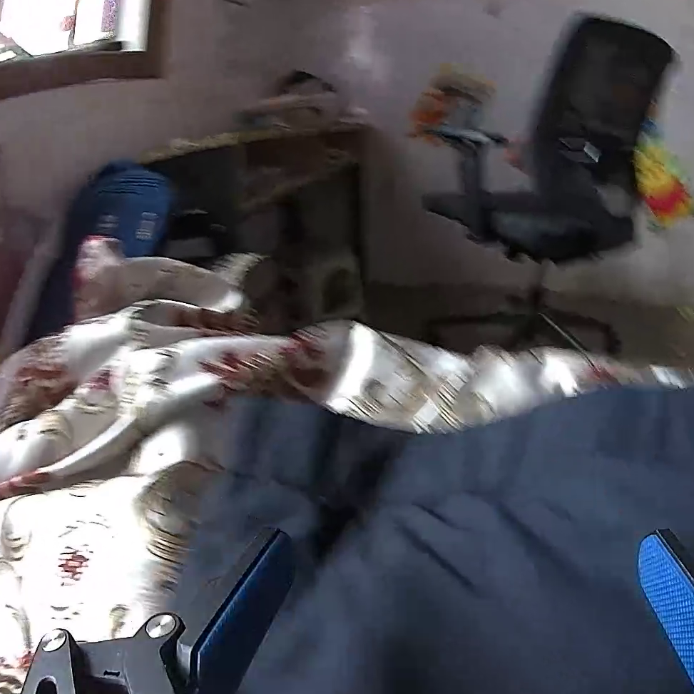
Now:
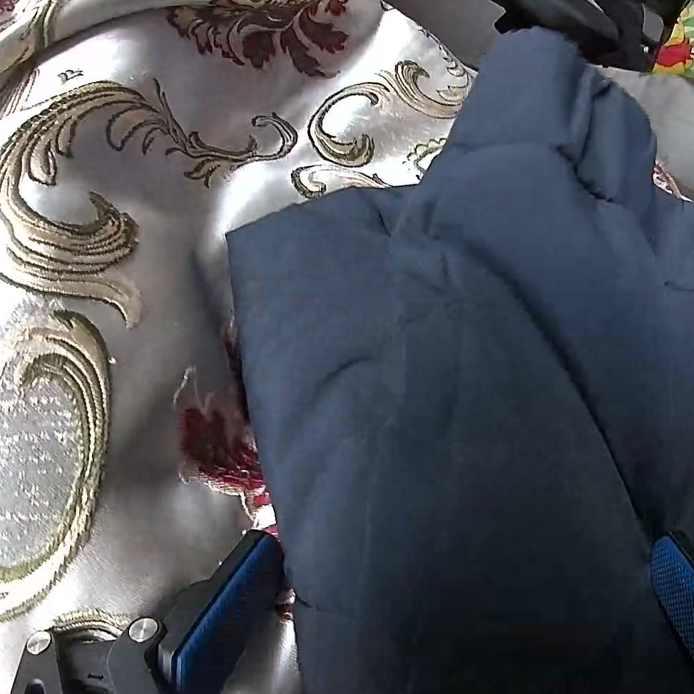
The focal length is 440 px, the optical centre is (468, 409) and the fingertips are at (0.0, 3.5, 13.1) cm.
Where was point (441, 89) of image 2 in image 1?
[395, 394]
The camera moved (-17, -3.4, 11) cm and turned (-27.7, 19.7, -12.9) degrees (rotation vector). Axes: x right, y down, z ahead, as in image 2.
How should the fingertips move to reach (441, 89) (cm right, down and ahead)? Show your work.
Match in image 1: (395, 394)
Lens distortion: large, but it has little effect on this depth
Without the rotation = (395, 394) rotated by (27.7, -19.7, 12.9) degrees = (228, 94)
Disparity in x = 228 - 441 = -213 px
Pixels from centre = 228 - 468 = -240 px
Depth = (focal length * move right - pixels from centre * move ahead) / disparity = (440 * (-17) - (-240) * 11) / (-213) = (-7480 - (-2640)) / (-213) = -4840 / (-213) = 22.7 cm
Right of the camera: about -1.7 cm
Down from the camera: about -20.6 cm
From the fingertips = (right, down, depth) - fingertips = (-1.7, -20.6, 22.7) - (0.0, 3.5, 13.1) = (-1.7, -24.1, 9.6) cm
Between the fingers? no
